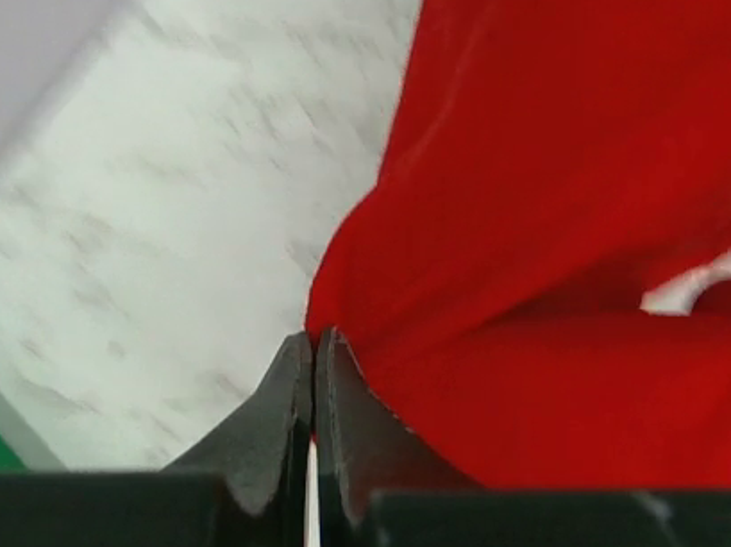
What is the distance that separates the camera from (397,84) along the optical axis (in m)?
0.465

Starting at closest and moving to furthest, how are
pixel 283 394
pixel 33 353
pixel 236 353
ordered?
1. pixel 283 394
2. pixel 236 353
3. pixel 33 353

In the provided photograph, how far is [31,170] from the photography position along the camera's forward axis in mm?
519

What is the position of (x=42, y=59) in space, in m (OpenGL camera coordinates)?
(-0.232, 0.153, -0.483)

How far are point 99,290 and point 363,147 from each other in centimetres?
21.8

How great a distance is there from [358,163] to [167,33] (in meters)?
0.179

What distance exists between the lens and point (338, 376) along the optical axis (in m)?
0.117

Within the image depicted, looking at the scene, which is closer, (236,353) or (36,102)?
(236,353)

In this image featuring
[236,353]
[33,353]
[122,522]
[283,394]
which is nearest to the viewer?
[122,522]

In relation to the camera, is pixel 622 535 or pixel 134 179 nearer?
pixel 622 535

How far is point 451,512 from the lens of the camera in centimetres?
3.3

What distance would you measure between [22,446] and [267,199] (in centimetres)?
25.9

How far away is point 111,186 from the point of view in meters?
0.504

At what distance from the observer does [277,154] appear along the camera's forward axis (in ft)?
1.572

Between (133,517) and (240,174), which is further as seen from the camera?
(240,174)

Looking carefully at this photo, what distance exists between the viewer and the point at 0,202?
1.715 feet

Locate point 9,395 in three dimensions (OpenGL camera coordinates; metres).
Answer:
(-0.267, -0.092, -0.509)

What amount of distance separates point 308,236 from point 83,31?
0.747ft

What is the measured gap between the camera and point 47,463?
49.8 cm

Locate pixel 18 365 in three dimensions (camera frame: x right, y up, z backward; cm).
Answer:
(-26.0, -6.9, -50.9)

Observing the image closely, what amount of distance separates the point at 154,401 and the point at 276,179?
0.581 ft

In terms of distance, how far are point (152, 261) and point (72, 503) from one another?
1.577ft

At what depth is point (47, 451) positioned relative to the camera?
19.66 inches
